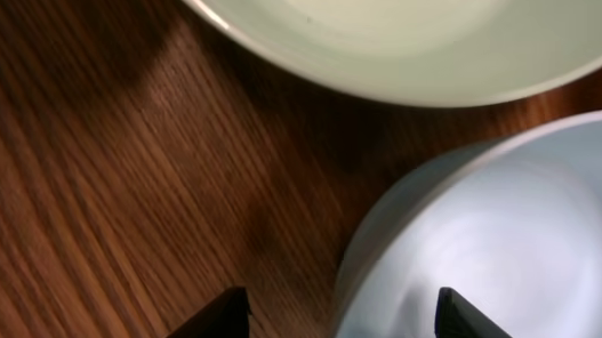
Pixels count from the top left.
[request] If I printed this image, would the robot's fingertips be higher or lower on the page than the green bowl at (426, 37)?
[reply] lower
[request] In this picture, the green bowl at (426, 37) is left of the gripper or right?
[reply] right
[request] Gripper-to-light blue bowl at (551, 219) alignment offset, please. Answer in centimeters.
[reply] 6.5 cm right, 0.9 cm up
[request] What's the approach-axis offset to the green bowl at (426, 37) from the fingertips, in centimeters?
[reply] ~4.0 cm
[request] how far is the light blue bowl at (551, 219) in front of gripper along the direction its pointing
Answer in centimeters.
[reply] ~2.7 cm
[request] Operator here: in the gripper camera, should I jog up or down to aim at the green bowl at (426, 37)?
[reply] up
